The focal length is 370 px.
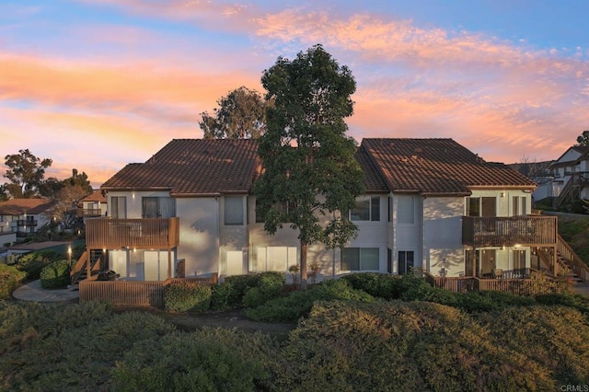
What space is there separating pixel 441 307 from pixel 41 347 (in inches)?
531

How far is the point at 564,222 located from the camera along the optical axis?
28531 mm

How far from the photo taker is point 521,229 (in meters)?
18.3

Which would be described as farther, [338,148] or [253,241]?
[253,241]

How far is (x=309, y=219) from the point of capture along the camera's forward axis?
51.8 ft

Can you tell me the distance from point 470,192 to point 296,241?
9.25 metres

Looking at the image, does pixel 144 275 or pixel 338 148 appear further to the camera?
pixel 144 275

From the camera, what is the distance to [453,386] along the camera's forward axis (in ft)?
30.8

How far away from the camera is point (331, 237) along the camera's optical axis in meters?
17.8

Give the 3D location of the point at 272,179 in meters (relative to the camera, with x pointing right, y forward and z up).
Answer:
(-0.92, 15.74, 0.69)

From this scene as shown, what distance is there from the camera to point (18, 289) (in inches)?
797

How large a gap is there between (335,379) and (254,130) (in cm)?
3332

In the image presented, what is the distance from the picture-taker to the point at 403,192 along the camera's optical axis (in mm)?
19172

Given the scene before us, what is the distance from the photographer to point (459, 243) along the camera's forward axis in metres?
19.2

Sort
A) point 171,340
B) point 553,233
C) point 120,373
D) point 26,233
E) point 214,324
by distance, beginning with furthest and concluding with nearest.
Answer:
point 26,233
point 553,233
point 214,324
point 171,340
point 120,373

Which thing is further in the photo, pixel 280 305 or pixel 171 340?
pixel 280 305

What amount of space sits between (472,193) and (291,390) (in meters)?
15.2

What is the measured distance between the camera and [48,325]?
1384 centimetres

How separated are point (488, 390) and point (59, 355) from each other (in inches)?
510

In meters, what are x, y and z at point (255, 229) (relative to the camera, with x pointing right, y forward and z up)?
(-2.11, 19.97, -1.81)

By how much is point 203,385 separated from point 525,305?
11767 millimetres

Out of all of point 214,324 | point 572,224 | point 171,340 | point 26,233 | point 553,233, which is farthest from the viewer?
point 26,233

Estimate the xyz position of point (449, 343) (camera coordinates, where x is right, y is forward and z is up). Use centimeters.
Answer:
(431, 1028, -410)
